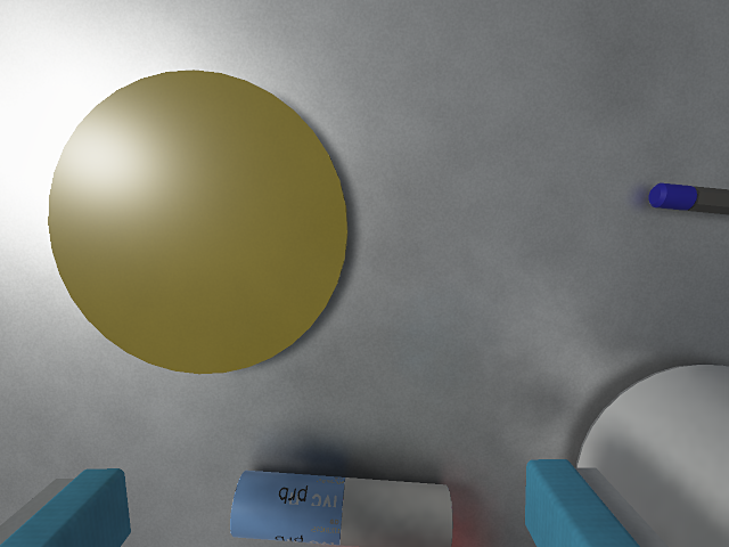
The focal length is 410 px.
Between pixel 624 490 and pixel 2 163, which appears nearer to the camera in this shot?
pixel 624 490

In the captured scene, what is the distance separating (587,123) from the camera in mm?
123

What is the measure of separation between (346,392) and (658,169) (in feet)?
0.39

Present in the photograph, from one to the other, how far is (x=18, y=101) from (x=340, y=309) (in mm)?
117

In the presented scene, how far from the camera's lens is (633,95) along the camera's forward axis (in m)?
0.12

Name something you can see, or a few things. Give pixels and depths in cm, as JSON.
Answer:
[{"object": "coaster", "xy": [197, 221], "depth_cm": 12.5}, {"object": "battery", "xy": [341, 511], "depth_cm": 12.1}]

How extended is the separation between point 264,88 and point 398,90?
0.04m

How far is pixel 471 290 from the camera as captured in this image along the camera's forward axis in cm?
12.9

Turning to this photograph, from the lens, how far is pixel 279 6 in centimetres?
12.1

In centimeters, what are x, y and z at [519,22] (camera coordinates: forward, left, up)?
(12.0, -4.5, 7.3)

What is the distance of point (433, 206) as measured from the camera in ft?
0.41

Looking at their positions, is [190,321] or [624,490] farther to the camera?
[190,321]

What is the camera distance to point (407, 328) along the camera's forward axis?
0.13 metres

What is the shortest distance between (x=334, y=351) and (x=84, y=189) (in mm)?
90

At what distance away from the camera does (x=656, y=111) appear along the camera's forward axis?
4.79 inches

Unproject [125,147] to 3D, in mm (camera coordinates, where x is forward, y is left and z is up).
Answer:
(123, 71, 37)

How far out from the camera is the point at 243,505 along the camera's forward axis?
4.76 inches
